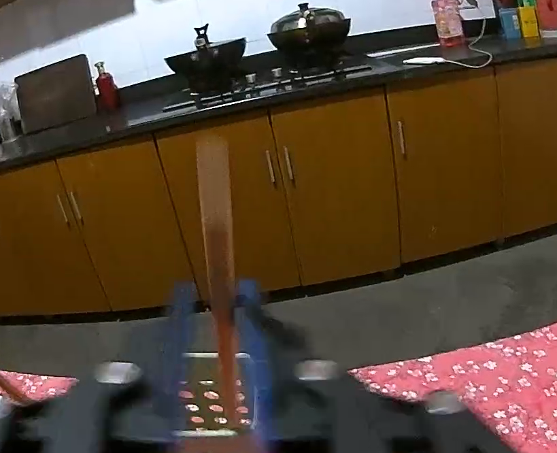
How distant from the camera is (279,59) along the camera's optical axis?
5.563 ft

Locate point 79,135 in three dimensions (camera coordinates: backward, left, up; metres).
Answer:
(-1.379, 0.718, 0.327)

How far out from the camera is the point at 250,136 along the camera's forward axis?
1298 mm

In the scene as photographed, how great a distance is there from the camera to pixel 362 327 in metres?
1.373

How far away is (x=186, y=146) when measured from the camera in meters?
1.305

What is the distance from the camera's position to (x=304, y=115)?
1274mm

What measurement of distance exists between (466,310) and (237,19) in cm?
146.9

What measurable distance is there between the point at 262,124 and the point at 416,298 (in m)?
0.810

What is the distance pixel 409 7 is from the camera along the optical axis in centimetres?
163.8

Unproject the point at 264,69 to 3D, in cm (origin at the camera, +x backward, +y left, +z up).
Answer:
(-157.9, 4.6, 61.9)

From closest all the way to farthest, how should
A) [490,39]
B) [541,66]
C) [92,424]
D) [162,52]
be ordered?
1. [92,424]
2. [541,66]
3. [490,39]
4. [162,52]

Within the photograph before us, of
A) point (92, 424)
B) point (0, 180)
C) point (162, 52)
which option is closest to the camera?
point (92, 424)

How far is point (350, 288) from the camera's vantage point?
157.8 cm

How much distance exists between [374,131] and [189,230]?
707mm

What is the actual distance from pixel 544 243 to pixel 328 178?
99.6cm

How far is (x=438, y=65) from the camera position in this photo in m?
1.217

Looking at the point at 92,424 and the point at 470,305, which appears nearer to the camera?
the point at 92,424

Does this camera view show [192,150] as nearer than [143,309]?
Yes

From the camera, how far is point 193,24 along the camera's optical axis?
1651 mm

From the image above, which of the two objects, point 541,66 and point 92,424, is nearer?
point 92,424

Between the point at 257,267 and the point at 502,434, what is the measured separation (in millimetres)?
1244

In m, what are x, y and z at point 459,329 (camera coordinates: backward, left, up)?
(-1.245, -0.591, -0.338)

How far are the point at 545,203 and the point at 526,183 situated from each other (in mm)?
150
